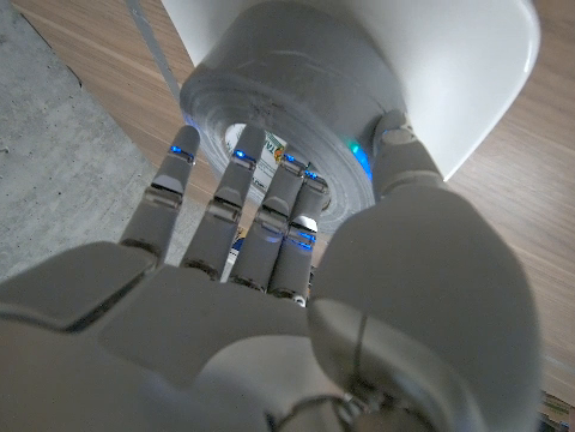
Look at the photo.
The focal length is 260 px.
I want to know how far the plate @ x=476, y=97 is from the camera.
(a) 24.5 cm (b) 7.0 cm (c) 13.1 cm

c

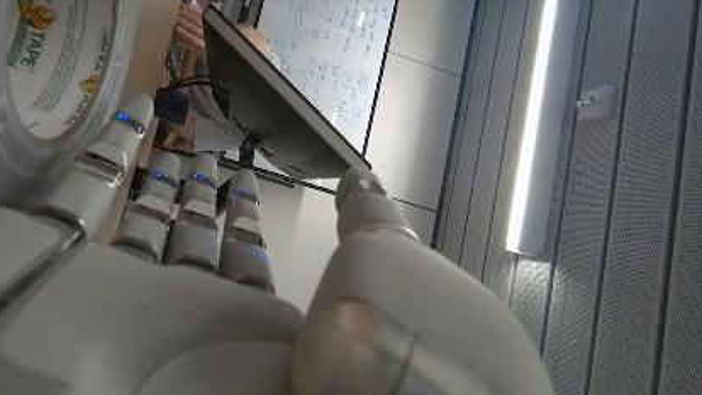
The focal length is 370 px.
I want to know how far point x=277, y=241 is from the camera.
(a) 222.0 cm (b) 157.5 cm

a

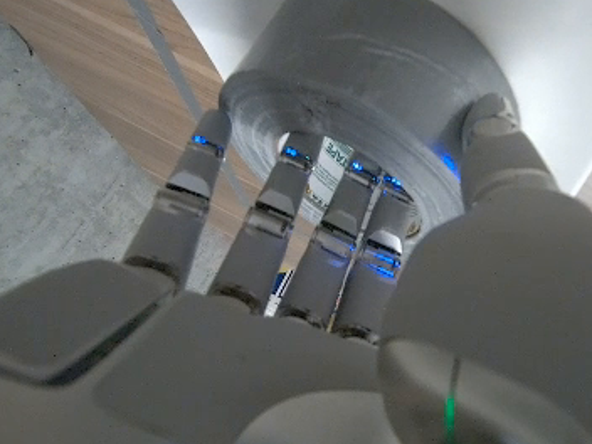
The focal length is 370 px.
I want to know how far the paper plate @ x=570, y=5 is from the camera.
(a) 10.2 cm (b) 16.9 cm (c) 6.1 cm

a

